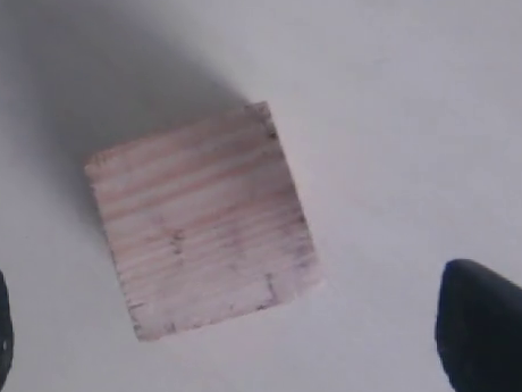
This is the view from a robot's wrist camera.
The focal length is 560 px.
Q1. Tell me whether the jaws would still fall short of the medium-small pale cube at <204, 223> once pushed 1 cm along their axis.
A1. Yes

